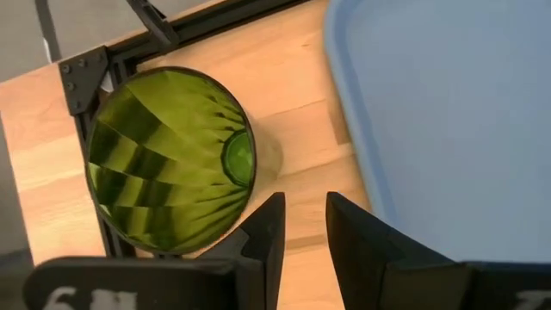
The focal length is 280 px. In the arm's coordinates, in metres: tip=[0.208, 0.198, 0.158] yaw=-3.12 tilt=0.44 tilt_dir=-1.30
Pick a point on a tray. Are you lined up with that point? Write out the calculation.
Tray: pixel (441, 61)
Going straight down, the gripper lands at: (308, 189)
Offset right in the image ≈ 0.121 m
Offset up in the image ≈ 0.114 m
Image right, in the arm's axes = (cos(yaw), sin(yaw)) = (cos(-3.12), sin(-3.12)) = (-1.000, -0.022)
Image up, in the arm's axes = (-sin(yaw), cos(yaw)) = (0.022, -1.000)
Move = offset right × image right + offset up × image up = 0.121 × (-1.000, -0.022) + 0.114 × (0.022, -1.000) = (-0.118, -0.117) m
Goal = tip + move = (0.208, 0.198) + (-0.118, -0.117) = (0.090, 0.081) m
Length of the move = √((-0.118)² + (-0.117)²) = 0.166 m
Lined up (within 0.02 m)? 0.166 ≥ 0.02, so no
